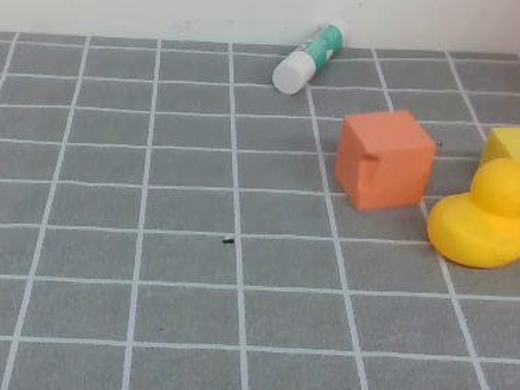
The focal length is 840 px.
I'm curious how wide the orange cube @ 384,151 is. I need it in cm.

5.3 centimeters

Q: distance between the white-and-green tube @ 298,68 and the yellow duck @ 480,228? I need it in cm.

20.2 centimeters

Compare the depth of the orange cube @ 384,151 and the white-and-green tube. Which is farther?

The white-and-green tube

